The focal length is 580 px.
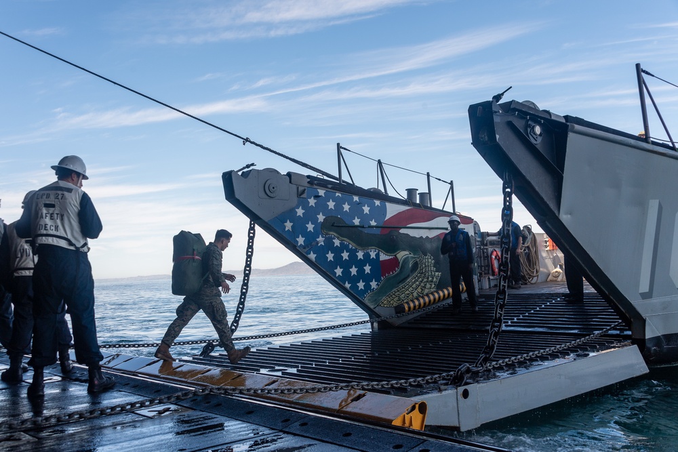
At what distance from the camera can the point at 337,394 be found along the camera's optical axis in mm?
3922

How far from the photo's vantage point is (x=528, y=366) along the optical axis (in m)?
5.16

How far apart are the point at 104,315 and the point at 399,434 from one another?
73.3 ft

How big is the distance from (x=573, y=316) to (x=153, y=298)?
35061 mm

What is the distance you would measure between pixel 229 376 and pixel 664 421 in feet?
12.1

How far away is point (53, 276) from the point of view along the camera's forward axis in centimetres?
409

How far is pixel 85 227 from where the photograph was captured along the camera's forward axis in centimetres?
419

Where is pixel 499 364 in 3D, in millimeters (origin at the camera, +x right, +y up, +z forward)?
(1346, -1161, 4875)

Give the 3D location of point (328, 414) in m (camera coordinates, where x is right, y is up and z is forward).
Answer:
(-0.06, -1.14, 3.52)

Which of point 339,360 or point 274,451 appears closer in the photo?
point 274,451

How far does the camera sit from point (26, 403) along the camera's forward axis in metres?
3.96

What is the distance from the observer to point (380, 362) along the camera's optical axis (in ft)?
19.7

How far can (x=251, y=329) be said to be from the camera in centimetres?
1564

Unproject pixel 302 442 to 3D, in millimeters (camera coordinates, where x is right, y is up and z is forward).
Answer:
(-175, -1044, 2803)

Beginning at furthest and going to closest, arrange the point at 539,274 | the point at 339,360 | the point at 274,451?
1. the point at 539,274
2. the point at 339,360
3. the point at 274,451

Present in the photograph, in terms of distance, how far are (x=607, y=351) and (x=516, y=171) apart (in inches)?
80.6

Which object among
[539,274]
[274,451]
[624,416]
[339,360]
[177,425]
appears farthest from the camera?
[539,274]

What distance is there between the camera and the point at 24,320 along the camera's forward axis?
4.86 m

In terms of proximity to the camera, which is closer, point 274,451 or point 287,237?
point 274,451

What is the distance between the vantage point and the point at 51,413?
3623 mm

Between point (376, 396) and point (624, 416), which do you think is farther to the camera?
point (624, 416)

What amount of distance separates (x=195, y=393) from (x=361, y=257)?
16.8 feet

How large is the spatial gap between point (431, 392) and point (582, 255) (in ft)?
8.30
